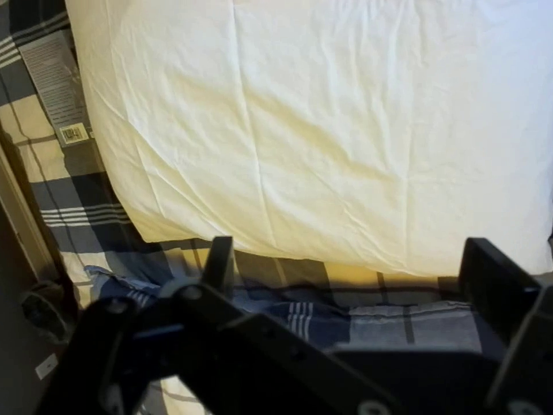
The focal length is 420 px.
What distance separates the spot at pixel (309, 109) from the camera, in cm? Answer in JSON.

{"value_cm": 50.2}

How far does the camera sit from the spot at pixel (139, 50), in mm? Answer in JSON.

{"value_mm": 526}

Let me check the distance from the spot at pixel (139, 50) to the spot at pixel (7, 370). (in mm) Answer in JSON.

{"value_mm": 2007}

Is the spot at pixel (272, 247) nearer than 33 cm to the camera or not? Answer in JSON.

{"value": false}

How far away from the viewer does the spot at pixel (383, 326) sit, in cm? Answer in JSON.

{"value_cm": 56.7}

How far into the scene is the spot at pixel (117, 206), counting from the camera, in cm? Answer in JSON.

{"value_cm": 78.4}

